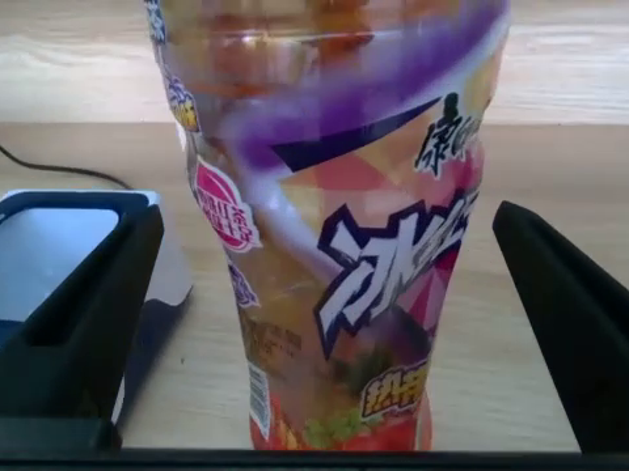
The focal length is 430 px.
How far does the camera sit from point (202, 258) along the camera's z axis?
0.945 ft

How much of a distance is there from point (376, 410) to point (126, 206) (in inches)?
6.43

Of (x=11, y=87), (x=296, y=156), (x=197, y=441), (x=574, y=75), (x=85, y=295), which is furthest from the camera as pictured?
(x=11, y=87)

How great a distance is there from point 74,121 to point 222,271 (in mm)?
379

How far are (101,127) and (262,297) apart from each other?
49.2 cm

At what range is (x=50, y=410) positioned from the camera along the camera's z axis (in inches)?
2.50

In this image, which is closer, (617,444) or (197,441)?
(617,444)

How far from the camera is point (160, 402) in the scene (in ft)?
0.660

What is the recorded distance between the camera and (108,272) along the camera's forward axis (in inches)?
3.57

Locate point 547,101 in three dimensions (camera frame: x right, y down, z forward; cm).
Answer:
(21.9, -12.7, 40.9)

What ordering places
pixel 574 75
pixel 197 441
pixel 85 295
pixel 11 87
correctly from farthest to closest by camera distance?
pixel 11 87
pixel 574 75
pixel 197 441
pixel 85 295

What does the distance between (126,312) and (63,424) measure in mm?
36

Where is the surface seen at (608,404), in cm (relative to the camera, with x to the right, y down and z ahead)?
(5.3, 3.1, 7.9)

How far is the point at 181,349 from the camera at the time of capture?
0.225 meters

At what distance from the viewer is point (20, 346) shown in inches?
2.82

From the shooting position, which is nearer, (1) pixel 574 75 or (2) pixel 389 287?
(2) pixel 389 287

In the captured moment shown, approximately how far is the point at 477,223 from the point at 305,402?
9.02 inches

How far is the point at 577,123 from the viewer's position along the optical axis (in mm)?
417

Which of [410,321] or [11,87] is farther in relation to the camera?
[11,87]

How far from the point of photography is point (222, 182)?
7.3 centimetres

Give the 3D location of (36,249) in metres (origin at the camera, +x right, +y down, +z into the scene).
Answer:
(-0.134, 0.007, 0.200)

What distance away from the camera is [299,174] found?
6.6 cm

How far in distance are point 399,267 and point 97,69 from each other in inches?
20.16
